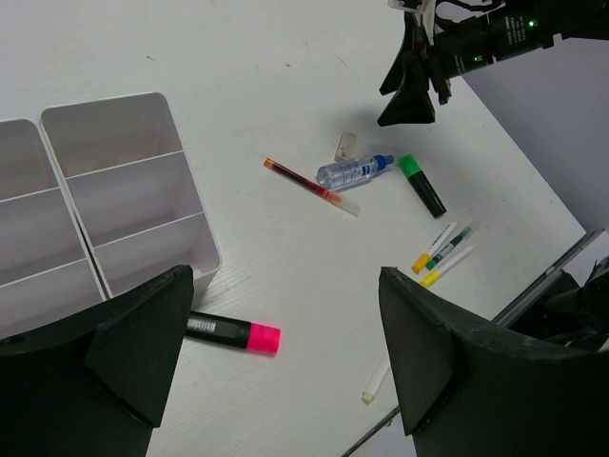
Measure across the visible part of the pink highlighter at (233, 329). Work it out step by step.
Real span ≈ 2.5 cm
Edges: (230, 346), (235, 319)
Span in pixels = √((235 − 230)² + (346 − 319)²) = 27 px
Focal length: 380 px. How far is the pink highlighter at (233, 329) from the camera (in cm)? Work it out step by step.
Distance from the camera = focal length × real span / span in pixels = 380 × 2.5 / 27 = 35.2 cm
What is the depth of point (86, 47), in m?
0.46
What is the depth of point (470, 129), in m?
0.69
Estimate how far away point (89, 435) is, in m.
0.08
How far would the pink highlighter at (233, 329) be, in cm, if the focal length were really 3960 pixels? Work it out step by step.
Distance from the camera = focal length × real span / span in pixels = 3960 × 2.5 / 27 = 366.7 cm
